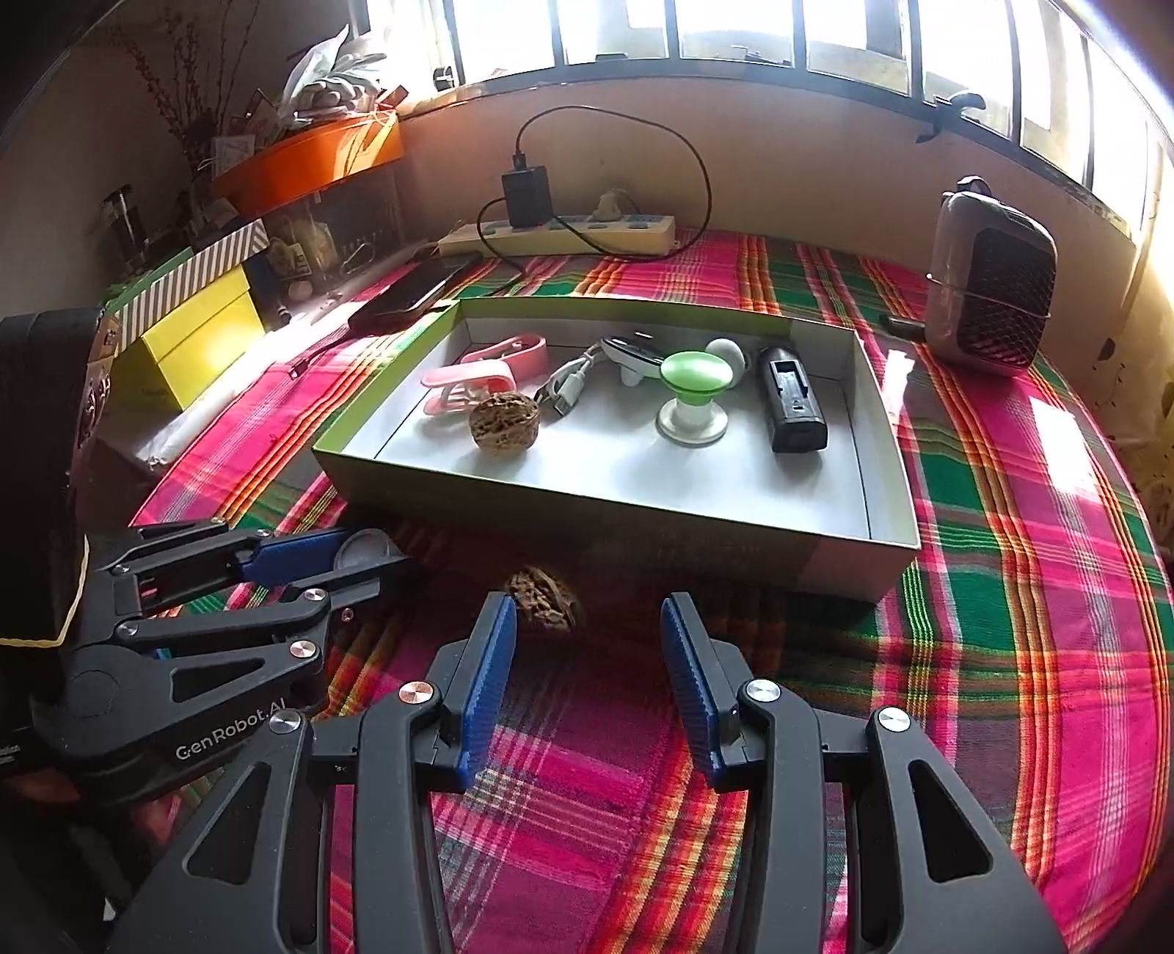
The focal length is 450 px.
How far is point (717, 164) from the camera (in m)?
0.395
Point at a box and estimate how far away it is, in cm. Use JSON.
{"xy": [564, 494], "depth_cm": 14.3}
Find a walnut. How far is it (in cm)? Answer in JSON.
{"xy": [503, 425], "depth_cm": 19.2}
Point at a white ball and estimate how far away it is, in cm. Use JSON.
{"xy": [723, 349], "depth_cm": 21.4}
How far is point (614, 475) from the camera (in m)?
0.195
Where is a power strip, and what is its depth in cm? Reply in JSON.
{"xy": [633, 233], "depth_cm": 37.9}
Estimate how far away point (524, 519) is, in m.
0.160
